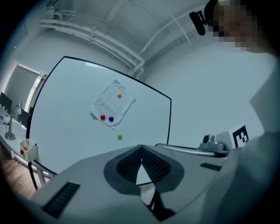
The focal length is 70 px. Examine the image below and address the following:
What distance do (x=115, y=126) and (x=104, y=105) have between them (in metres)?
0.162

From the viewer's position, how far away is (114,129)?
40.3 centimetres

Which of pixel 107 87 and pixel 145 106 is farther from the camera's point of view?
pixel 145 106

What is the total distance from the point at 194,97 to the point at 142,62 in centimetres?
133.3

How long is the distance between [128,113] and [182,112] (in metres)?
0.744

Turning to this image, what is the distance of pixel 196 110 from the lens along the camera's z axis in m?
0.677

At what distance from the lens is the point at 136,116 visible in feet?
1.610

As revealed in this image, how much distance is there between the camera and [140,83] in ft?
1.842

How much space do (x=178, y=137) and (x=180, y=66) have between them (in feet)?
4.125

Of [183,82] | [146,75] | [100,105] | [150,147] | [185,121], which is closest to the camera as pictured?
[150,147]

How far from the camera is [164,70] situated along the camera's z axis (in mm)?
1302

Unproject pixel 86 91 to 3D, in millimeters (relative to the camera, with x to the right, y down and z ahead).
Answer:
(-355, -138, 358)

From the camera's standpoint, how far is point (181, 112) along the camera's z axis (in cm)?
82.5

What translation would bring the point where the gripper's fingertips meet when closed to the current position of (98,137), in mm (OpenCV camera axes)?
(-265, 104, 239)

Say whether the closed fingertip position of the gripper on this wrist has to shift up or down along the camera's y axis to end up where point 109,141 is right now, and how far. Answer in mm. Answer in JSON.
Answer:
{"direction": "down", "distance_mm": 131}

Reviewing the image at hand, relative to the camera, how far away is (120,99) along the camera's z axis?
0.457 m

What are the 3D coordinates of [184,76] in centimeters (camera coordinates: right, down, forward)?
(73.5, -59.4, 90.1)

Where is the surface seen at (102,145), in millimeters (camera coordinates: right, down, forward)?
(-235, 205, 350)

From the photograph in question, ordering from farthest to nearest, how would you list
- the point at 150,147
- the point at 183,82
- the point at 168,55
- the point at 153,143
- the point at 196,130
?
the point at 168,55 → the point at 183,82 → the point at 196,130 → the point at 153,143 → the point at 150,147

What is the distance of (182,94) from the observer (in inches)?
34.09

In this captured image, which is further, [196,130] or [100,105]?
[196,130]

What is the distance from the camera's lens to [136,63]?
1427 millimetres

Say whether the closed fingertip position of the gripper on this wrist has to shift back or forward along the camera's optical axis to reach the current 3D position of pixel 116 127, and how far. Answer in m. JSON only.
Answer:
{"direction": "forward", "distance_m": 0.301}

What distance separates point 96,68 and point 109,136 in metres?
0.527

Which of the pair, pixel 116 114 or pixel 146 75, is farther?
pixel 146 75

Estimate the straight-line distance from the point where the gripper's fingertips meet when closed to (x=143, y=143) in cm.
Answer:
41.3

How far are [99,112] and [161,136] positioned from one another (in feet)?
1.768
